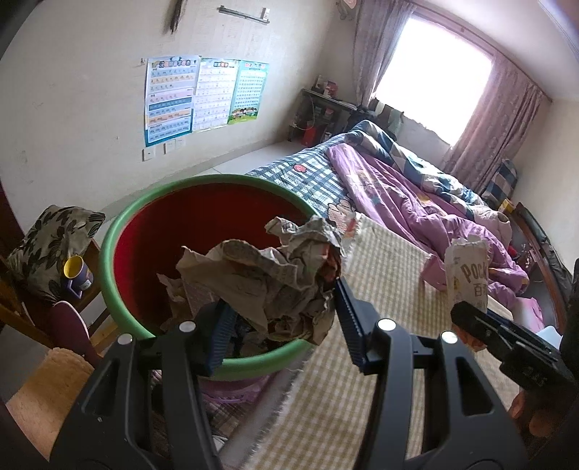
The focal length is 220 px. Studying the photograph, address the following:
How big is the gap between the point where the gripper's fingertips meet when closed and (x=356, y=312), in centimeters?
5.4

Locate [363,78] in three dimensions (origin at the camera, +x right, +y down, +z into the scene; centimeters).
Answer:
(92.6, -182.0, 218.5)

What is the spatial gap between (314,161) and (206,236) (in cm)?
113.1

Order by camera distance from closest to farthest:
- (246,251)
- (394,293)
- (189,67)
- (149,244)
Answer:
(246,251)
(149,244)
(394,293)
(189,67)

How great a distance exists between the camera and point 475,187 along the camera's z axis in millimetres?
2017

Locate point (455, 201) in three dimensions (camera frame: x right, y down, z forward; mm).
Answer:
(1245, -188, 1308)

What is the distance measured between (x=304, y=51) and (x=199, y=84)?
4.617ft

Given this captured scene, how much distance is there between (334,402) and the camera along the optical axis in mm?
165

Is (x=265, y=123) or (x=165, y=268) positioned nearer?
(x=165, y=268)

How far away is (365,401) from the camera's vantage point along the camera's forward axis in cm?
16.9

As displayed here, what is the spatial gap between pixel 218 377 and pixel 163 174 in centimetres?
164.6

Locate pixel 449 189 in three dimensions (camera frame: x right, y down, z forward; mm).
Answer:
(1288, -297, 1418)

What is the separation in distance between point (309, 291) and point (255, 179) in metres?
0.224

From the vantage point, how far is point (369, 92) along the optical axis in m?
2.224

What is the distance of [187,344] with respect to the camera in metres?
0.064

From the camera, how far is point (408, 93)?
2.086 m

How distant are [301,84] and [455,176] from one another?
7.260 feet

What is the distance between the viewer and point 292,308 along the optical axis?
9.0 cm

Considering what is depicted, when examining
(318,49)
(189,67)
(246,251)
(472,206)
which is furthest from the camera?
(318,49)

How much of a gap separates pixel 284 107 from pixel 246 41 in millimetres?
1083

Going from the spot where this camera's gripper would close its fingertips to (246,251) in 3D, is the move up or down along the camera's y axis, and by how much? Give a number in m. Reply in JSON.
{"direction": "up", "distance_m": 0.025}

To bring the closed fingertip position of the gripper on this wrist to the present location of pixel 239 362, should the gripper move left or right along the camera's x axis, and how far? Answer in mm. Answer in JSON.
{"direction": "left", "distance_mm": 33}

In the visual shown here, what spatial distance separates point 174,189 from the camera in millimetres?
251

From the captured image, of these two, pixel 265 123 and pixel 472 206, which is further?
pixel 265 123

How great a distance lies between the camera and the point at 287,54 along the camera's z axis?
1.720 metres

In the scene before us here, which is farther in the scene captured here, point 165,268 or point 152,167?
point 152,167

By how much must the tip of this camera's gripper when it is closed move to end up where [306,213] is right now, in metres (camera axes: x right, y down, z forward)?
(0.022, -0.051, 0.140)
